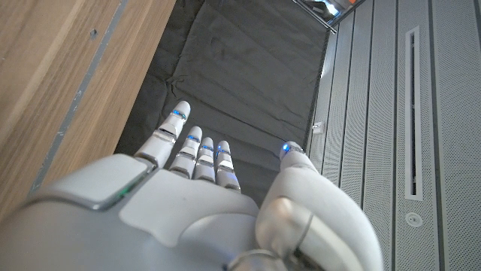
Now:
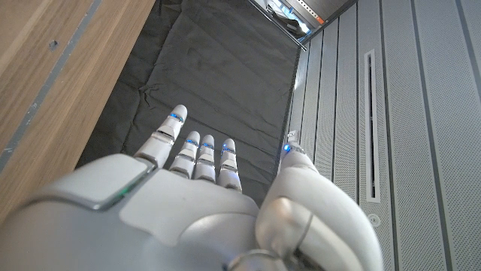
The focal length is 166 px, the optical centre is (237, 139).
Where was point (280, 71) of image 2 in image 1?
[307, 57]
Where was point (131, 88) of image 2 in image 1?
[159, 80]
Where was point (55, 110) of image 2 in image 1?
[96, 98]
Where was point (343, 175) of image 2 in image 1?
[377, 169]
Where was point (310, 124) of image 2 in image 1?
[337, 115]
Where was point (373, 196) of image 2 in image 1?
[413, 194]
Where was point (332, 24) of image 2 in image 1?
[365, 3]
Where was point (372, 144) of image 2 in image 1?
[413, 135]
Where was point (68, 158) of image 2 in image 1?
[107, 145]
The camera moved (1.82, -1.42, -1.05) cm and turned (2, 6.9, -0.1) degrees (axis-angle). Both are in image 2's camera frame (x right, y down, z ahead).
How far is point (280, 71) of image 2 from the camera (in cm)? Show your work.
Match in image 1: (307, 57)
Lens distortion: small, but non-square pixels can throw off triangulation
Depth by eye ≈ 107.3 cm
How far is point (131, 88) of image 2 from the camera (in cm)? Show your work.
Match in image 1: (159, 80)
Lens distortion: small
With the camera's turn undone = (159, 80) rotated by (-2, -6.9, 0.1) degrees = (134, 83)
Shift in y = 83 - 88 = -5 px, too small to triangulate
Depth by eye ≈ 61.0 cm
